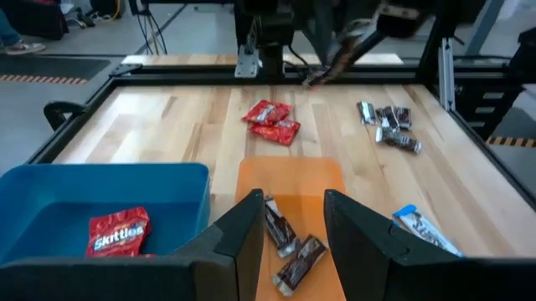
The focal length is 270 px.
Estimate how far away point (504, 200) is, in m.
0.38
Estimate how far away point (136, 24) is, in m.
3.68
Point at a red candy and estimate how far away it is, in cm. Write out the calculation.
Position in the image: (120, 230)
Edges: (90, 232), (149, 230)
Size in the image = sqrt((149 - 90)^2 + (232 - 230)^2) = 59 px
Actual size ≈ 7.5 cm
Distance from the camera = focal length * actual size / size in the image = 270 * 7.5 / 59 = 34.3 cm
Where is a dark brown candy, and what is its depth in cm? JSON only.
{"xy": [287, 279], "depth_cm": 28.4}
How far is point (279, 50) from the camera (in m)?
0.60
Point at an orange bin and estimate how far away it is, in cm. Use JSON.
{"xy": [295, 178], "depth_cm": 37.5}
